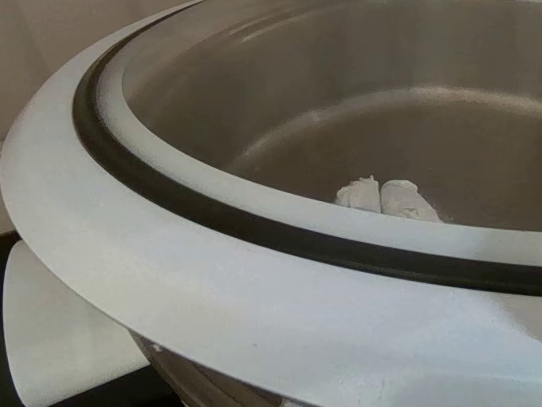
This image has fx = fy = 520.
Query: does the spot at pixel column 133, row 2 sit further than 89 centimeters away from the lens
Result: No.
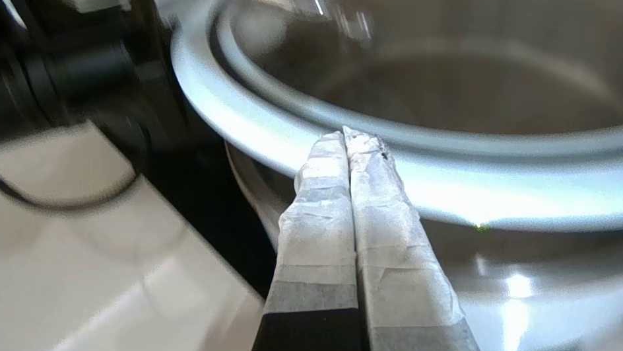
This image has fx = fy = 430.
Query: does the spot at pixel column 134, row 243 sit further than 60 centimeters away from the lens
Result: No.
